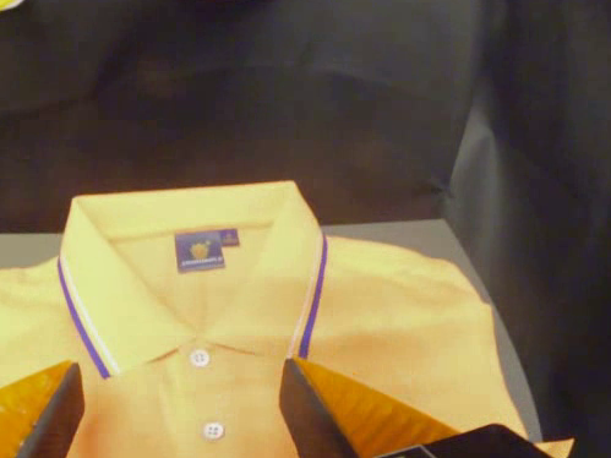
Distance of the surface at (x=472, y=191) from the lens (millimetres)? 563 mm
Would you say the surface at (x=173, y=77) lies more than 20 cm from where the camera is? Yes
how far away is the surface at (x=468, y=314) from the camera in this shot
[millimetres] 204 mm
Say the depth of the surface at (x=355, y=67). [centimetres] 52.7 cm
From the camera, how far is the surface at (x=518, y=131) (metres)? 0.482 m
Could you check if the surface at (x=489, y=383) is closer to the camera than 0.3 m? Yes
